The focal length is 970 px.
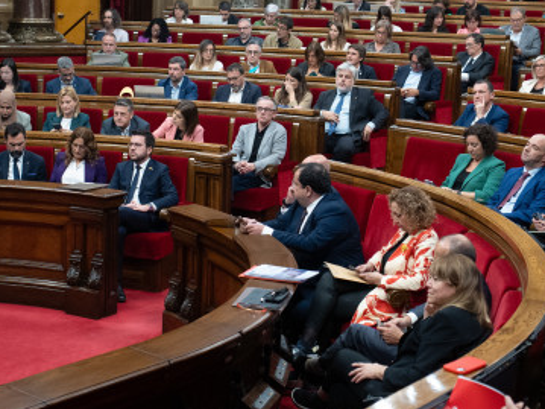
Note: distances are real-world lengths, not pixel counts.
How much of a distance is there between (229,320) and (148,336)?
6.28ft

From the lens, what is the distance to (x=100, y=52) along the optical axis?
356 inches

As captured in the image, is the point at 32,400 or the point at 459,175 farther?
the point at 459,175

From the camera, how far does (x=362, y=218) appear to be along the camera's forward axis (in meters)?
5.01

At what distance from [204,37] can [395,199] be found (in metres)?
7.04

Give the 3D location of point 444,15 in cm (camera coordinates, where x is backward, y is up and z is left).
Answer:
(-1045, 201, -183)

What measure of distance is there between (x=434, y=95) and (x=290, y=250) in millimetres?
3627

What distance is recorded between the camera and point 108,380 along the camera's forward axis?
2.60m

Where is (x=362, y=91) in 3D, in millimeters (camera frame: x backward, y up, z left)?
(-7249, 837, -664)

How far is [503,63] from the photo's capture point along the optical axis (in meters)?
9.06

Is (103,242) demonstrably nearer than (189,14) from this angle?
Yes

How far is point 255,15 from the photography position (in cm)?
1182

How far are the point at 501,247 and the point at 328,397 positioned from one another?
36.0 inches

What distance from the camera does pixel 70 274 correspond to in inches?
205

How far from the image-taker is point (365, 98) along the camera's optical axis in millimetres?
7240

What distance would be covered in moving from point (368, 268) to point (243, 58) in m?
5.58

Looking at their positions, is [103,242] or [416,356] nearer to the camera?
[416,356]

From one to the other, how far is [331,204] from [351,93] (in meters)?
2.89

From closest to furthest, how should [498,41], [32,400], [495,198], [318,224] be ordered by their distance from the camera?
[32,400] < [318,224] < [495,198] < [498,41]

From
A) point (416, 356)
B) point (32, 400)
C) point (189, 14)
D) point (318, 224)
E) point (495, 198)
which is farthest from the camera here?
point (189, 14)

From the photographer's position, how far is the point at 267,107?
648 cm

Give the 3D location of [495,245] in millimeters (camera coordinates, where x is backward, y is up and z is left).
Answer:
(-4041, -167, -910)

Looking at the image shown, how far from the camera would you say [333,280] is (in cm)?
424
